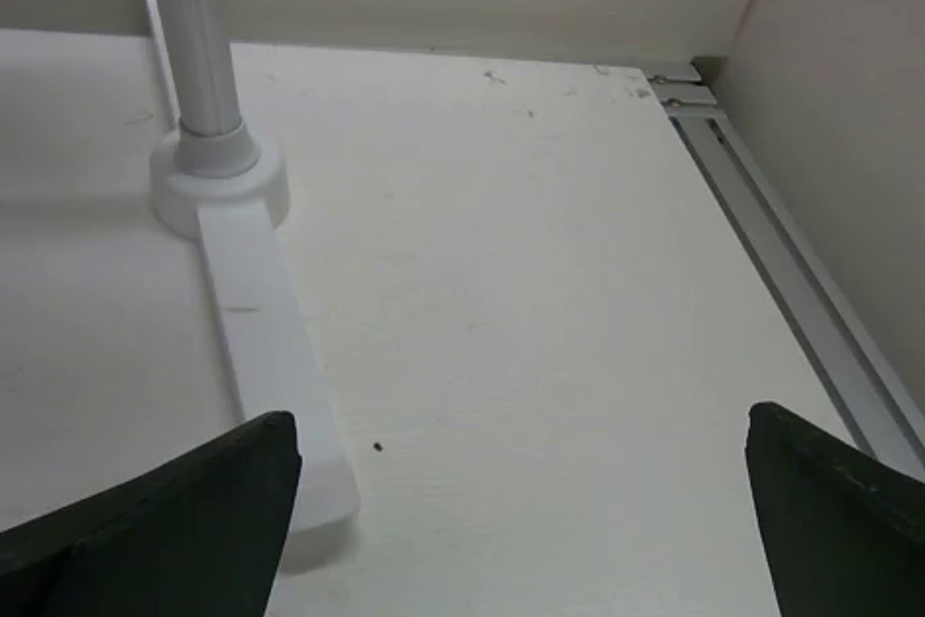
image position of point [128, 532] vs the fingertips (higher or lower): Lower
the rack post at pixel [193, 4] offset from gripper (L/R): Left by 12.5 cm
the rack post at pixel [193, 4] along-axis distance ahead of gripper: 19.1 cm
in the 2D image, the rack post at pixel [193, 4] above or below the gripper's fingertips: Above
